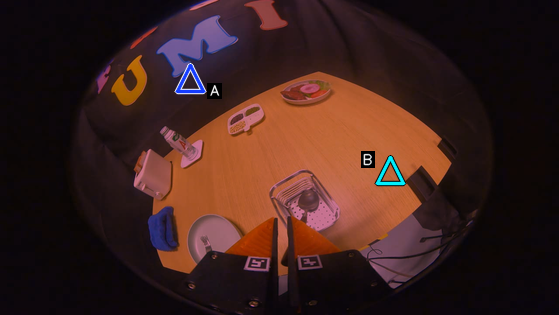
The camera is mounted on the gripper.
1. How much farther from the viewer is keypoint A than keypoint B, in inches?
10.5 inches
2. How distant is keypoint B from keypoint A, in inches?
37.5 inches
